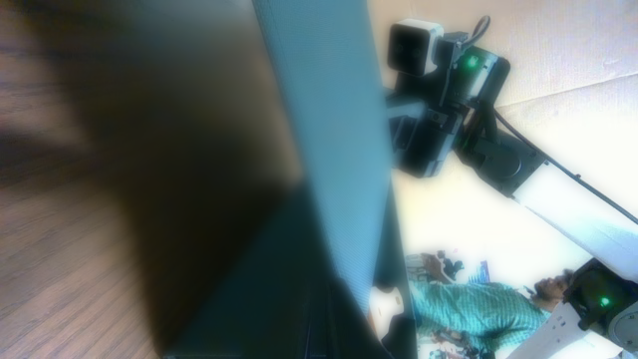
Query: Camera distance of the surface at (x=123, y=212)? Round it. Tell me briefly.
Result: It's roughly 0.13 metres from the lens.
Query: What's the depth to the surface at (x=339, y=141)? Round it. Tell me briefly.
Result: It's about 0.12 metres away.
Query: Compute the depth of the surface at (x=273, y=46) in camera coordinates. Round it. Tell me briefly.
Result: About 0.08 metres from the camera.
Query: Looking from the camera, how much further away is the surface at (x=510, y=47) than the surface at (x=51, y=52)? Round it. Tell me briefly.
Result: 0.68 metres, approximately.
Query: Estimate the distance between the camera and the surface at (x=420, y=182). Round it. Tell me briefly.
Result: 0.99 metres, roughly.
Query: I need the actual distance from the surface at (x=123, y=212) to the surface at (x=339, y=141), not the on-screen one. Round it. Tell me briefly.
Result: It's about 0.09 metres.
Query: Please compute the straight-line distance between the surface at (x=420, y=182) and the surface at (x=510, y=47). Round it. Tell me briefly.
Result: Looks like 0.43 metres.
